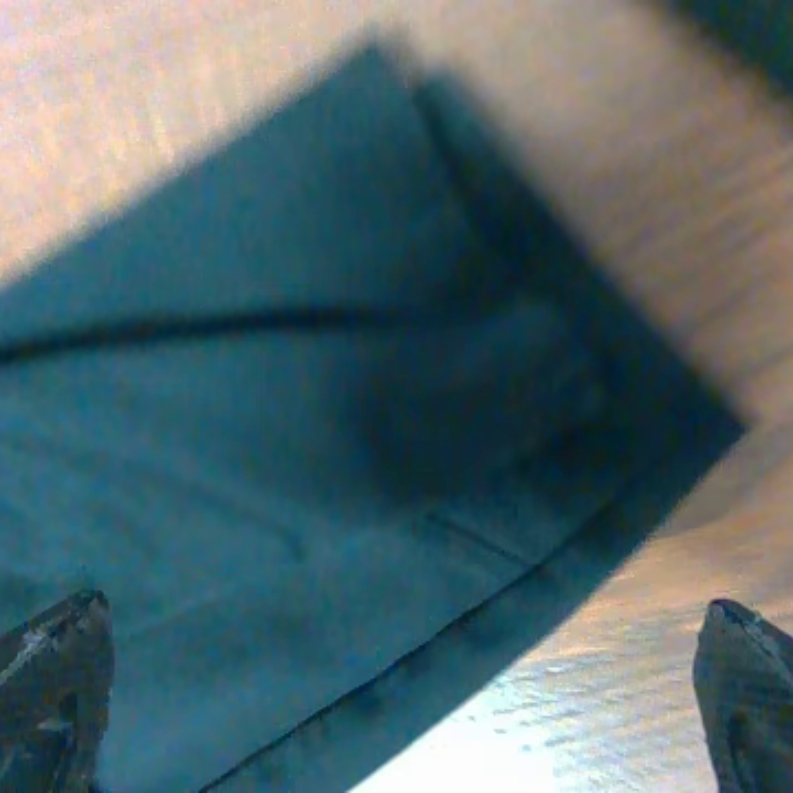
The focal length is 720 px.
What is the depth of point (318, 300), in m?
0.195
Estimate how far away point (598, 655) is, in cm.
16.6
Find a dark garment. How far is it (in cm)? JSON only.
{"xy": [302, 406], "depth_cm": 19.1}
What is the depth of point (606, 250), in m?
0.180
